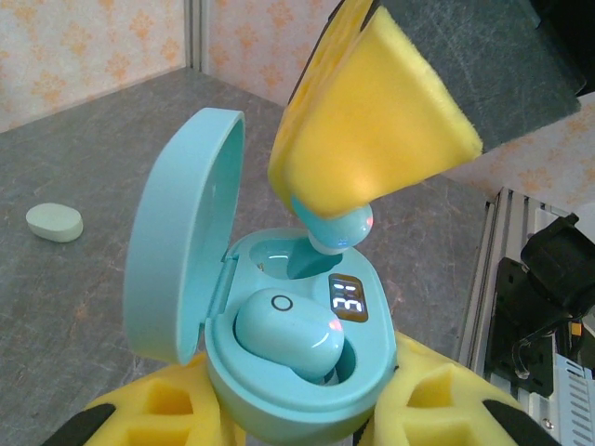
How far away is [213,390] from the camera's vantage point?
0.217 feet

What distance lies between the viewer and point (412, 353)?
2.94 inches

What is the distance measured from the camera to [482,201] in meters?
0.65

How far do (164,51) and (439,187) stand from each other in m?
0.64

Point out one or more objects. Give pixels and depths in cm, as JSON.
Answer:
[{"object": "pale blue charging case", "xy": [279, 391], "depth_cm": 6.0}]

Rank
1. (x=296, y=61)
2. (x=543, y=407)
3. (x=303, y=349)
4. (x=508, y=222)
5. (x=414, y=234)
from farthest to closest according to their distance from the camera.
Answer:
(x=296, y=61), (x=508, y=222), (x=414, y=234), (x=543, y=407), (x=303, y=349)

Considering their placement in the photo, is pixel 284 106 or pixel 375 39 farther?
pixel 284 106

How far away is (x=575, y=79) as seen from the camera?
3.18 inches

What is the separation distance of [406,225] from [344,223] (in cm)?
50.5

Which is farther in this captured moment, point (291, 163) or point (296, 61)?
point (296, 61)

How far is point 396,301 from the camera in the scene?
1.481 ft

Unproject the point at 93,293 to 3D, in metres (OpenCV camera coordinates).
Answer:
(-0.213, 0.074, 0.387)

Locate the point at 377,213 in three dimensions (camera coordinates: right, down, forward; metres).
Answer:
(0.132, -0.017, 0.570)

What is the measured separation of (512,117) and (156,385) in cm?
8.8

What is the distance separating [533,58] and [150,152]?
22.91 inches

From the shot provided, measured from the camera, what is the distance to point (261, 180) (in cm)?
57.8

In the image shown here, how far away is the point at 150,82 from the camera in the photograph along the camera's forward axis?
754 mm

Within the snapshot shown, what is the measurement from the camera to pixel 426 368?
7.0 centimetres
